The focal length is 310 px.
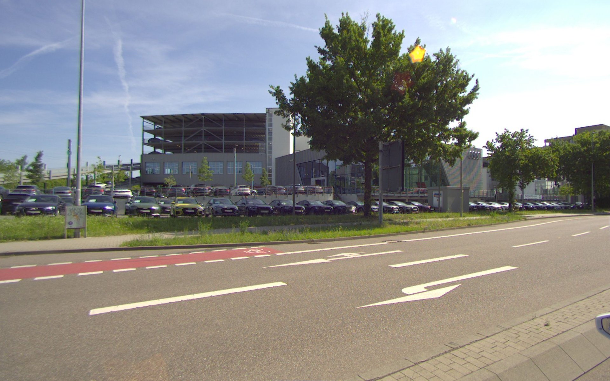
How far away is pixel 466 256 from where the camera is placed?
832cm

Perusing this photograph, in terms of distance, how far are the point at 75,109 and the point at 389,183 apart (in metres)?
15.2

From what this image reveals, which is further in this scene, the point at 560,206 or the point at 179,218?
the point at 560,206

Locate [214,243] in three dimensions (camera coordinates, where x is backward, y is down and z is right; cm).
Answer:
(-1127, 178, -335)

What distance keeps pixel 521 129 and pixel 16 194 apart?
46588 millimetres

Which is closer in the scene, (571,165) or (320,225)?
(320,225)

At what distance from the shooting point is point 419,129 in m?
22.1

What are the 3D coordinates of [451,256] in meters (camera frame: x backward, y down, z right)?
(-8.20, 1.61, 3.78)

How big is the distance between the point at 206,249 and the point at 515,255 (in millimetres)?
9099

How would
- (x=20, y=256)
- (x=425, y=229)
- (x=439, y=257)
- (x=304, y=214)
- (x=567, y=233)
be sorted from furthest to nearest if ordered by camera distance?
(x=304, y=214), (x=425, y=229), (x=567, y=233), (x=20, y=256), (x=439, y=257)

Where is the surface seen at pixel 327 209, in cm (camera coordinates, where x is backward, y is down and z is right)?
(-2578, 135, 163)

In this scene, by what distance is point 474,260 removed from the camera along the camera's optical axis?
25.4 feet

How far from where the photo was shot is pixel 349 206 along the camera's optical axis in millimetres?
26829

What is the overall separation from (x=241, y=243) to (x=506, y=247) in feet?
28.9

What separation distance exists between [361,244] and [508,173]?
31.6 meters

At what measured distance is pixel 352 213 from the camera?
78.3 feet

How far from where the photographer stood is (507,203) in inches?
1357

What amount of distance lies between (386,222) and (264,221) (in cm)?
716

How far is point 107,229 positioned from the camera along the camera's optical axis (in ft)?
45.1

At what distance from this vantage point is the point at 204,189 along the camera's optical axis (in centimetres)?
3590

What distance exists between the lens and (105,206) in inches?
715

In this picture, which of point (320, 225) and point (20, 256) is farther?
point (320, 225)

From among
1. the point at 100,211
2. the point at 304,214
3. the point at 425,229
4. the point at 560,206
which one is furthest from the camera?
the point at 560,206
